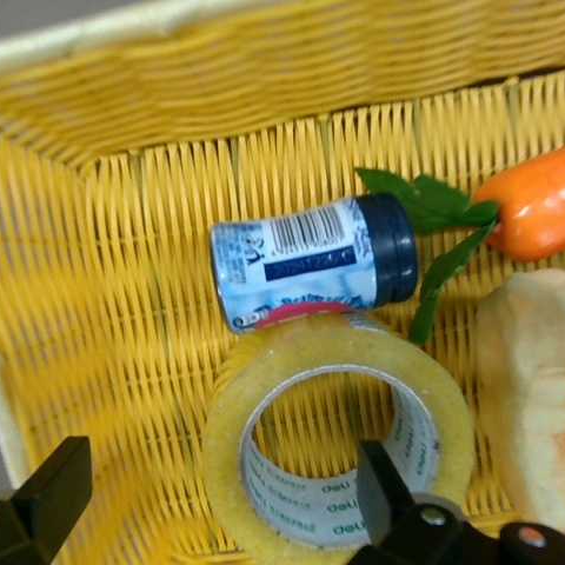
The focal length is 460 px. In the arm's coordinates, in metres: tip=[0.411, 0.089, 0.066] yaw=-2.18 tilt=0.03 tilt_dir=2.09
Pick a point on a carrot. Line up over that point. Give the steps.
Carrot: pixel (559, 194)
Where the gripper would land: (231, 429)
Error right in the image ≈ 0.133 m
Error up in the image ≈ 0.090 m
Image right, in the arm's axes = (cos(yaw), sin(yaw)) = (cos(-2.18), sin(-2.18)) = (-0.572, -0.820)
Image up, in the arm's axes = (-sin(yaw), cos(yaw)) = (0.820, -0.572)
Move = error right × image right + error up × image up = 0.133 × (-0.572, -0.820) + 0.090 × (0.820, -0.572) = (-0.002, -0.161) m
Goal = tip + move = (0.411, 0.089) + (-0.002, -0.161) = (0.409, -0.072) m
Distance to move = √((-0.002)² + (-0.161)²) = 0.161 m
Lined up to begin with (within 0.02 m)? 0.161 ≥ 0.02, so no
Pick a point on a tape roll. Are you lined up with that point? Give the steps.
Tape roll: pixel (285, 517)
Where the gripper would land: (231, 429)
Error right in the image ≈ 0.022 m
Error up in the image ≈ -0.047 m
Image right, in the arm's axes = (cos(yaw), sin(yaw)) = (cos(-2.18), sin(-2.18)) = (-0.572, -0.820)
Image up, in the arm's axes = (-sin(yaw), cos(yaw)) = (0.820, -0.572)
Move = error right × image right + error up × image up = 0.022 × (-0.572, -0.820) + (-0.047) × (0.820, -0.572) = (-0.051, 0.009) m
Goal = tip + move = (0.411, 0.089) + (-0.051, 0.009) = (0.360, 0.098) m
Distance to move = √((-0.051)² + 0.009²) = 0.052 m
Lined up (within 0.02 m)? 0.052 ≥ 0.02, so no
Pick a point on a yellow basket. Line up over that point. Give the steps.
Yellow basket: pixel (99, 138)
Where the gripper would land: (231, 429)
Error right in the image ≈ -0.055 m
Error up in the image ≈ 0.118 m
Image right, in the arm's axes = (cos(yaw), sin(yaw)) = (cos(-2.18), sin(-2.18)) = (-0.572, -0.820)
Image up, in the arm's axes = (-sin(yaw), cos(yaw)) = (0.820, -0.572)
Move = error right × image right + error up × image up = -0.055 × (-0.572, -0.820) + 0.118 × (0.820, -0.572) = (0.128, -0.022) m
Goal = tip + move = (0.411, 0.089) + (0.128, -0.022) = (0.539, 0.067) m
Distance to move = √(0.128² + (-0.022)²) = 0.130 m
Lined up to begin with (within 0.02 m)? 0.130 ≥ 0.02, so no
